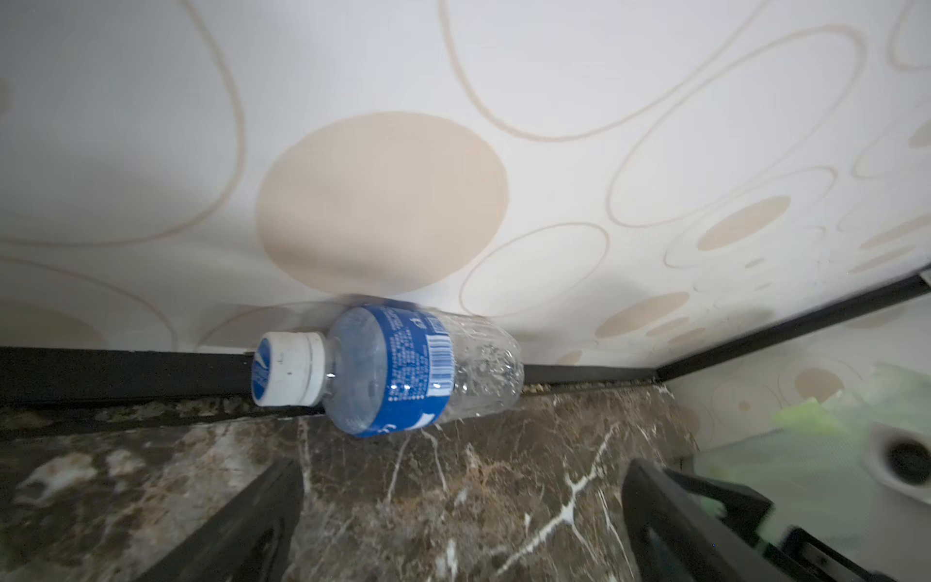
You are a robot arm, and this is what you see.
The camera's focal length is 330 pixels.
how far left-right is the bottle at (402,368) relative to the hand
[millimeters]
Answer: 27 millimeters left
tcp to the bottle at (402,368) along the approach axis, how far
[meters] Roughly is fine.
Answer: 0.06 meters
